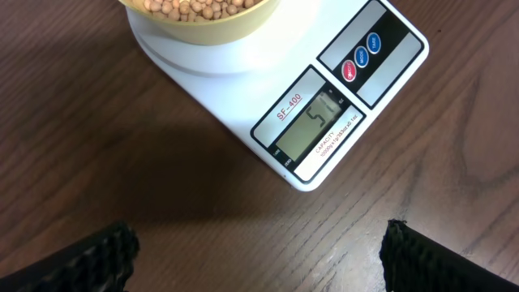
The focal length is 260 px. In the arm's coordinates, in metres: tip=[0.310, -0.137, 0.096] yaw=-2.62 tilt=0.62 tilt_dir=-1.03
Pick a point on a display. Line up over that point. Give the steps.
Display: pixel (321, 113)
Going straight down, the gripper lands at: (262, 214)
Error right in the image ≈ 0.041 m
Error up in the image ≈ 0.072 m
Image right, in the arm's axes = (cos(yaw), sin(yaw)) = (cos(-2.62), sin(-2.62)) = (-0.867, -0.498)
Image up, in the arm's axes = (-sin(yaw), cos(yaw)) = (0.498, -0.867)
Move = error right × image right + error up × image up = 0.041 × (-0.867, -0.498) + 0.072 × (0.498, -0.867) = (0.000, -0.083) m
New position = tip + move = (0.310, -0.137) + (0.000, -0.083) = (0.310, -0.220) m
Length of the move = √(0.000² + (-0.083)²) = 0.083 m
Lined up before moving (within 0.02 m)? 0.083 ≥ 0.02, so no
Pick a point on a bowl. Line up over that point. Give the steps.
Bowl: pixel (219, 32)
Going straight down, the gripper lands at: (262, 214)
Error right in the image ≈ -0.025 m
Error up in the image ≈ 0.108 m
Image right, in the arm's axes = (cos(yaw), sin(yaw)) = (cos(-2.62), sin(-2.62)) = (-0.867, -0.498)
Image up, in the arm's axes = (-sin(yaw), cos(yaw)) = (0.498, -0.867)
Move = error right × image right + error up × image up = -0.025 × (-0.867, -0.498) + 0.108 × (0.498, -0.867) = (0.075, -0.081) m
New position = tip + move = (0.310, -0.137) + (0.075, -0.081) = (0.385, -0.218) m
Length of the move = √(0.075² + (-0.081)²) = 0.110 m
Lined up before moving (within 0.02 m)? 0.110 ≥ 0.02, so no
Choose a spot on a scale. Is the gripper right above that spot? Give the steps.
Scale: pixel (298, 84)
Going straight down, the gripper lands at: (262, 214)
Error right in the image ≈ 0.025 m
Error up in the image ≈ 0.092 m
Image right, in the arm's axes = (cos(yaw), sin(yaw)) = (cos(-2.62), sin(-2.62)) = (-0.867, -0.498)
Image up, in the arm's axes = (-sin(yaw), cos(yaw)) = (0.498, -0.867)
Move = error right × image right + error up × image up = 0.025 × (-0.867, -0.498) + 0.092 × (0.498, -0.867) = (0.024, -0.092) m
New position = tip + move = (0.310, -0.137) + (0.024, -0.092) = (0.334, -0.229) m
Length of the move = √(0.024² + (-0.092)²) = 0.095 m
Lined up (within 0.02 m)? 0.095 ≥ 0.02, so no
